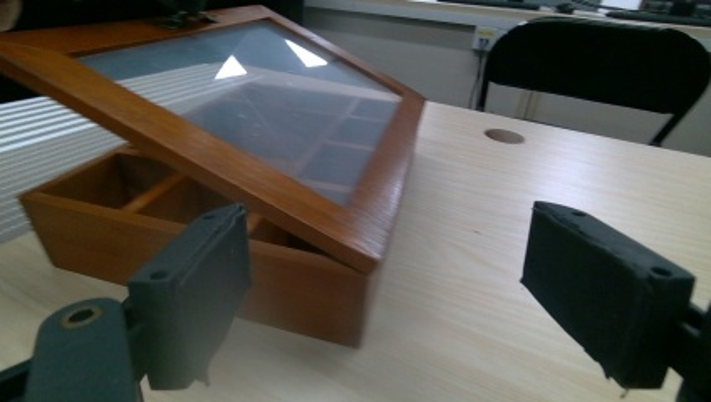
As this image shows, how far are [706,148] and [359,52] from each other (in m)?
1.34

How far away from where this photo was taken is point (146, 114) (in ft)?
0.55

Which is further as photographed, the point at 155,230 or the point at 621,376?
the point at 155,230

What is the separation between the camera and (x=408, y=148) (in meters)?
0.26

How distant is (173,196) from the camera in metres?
0.22

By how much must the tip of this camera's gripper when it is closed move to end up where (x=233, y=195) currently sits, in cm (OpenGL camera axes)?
(-6.2, 0.9, -4.7)

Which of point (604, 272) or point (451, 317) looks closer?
point (604, 272)

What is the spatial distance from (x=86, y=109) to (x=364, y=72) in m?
0.27

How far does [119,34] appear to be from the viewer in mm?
222

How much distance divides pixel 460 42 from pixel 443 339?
148.2cm

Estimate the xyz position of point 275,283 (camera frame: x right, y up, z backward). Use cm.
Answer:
(-3.9, -4.1, -17.9)

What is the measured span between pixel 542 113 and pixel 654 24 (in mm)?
447

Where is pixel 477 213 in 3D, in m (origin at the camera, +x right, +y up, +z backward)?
(0.102, -0.011, -0.303)

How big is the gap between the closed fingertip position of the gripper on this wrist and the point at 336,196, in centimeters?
7.6

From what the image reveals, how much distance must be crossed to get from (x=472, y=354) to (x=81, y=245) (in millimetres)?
222

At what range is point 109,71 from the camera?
0.19 m

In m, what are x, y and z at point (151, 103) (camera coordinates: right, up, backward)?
(-0.100, 0.048, -0.178)

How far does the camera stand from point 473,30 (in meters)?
1.41

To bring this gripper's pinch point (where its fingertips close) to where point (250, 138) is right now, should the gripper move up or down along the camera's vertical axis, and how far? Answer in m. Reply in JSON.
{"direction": "up", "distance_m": 0.041}

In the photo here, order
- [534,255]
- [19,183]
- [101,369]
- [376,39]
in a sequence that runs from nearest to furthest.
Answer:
[101,369]
[534,255]
[19,183]
[376,39]

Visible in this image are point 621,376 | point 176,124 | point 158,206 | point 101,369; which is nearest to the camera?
point 101,369

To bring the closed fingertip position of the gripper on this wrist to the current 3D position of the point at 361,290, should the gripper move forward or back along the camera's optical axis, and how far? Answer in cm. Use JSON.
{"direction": "forward", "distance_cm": 5.4}

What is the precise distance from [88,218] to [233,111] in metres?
0.10

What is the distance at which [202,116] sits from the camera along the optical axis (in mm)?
195

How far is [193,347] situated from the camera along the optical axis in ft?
0.23

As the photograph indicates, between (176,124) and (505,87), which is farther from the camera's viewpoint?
(505,87)

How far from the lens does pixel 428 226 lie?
0.932 feet
